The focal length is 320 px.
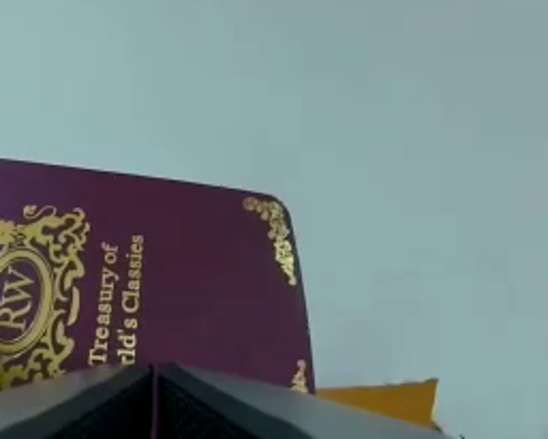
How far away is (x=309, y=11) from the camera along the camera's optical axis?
2.854 ft

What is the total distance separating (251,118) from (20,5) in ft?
3.18

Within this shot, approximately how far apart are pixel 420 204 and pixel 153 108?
0.77 metres

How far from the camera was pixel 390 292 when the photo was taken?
87.6 cm

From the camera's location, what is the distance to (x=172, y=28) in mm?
835

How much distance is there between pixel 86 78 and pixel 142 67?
0.605 ft

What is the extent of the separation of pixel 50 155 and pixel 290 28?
80.7cm

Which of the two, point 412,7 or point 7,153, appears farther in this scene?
point 412,7

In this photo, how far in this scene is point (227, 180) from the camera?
842 millimetres

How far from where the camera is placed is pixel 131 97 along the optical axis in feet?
2.70

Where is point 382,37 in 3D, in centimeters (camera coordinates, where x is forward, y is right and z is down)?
(88.6, 33.4, -50.4)

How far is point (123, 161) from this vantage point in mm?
815

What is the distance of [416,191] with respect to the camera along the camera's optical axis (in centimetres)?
88.6

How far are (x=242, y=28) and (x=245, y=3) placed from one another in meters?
0.09

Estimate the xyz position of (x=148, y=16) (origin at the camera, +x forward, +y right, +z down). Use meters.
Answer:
(0.828, -0.341, -0.630)

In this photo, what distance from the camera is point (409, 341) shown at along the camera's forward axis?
880 millimetres

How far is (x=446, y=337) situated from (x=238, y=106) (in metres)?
0.85

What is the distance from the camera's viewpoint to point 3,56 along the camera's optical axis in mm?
776

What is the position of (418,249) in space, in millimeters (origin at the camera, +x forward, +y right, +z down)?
(884, 384, 78)
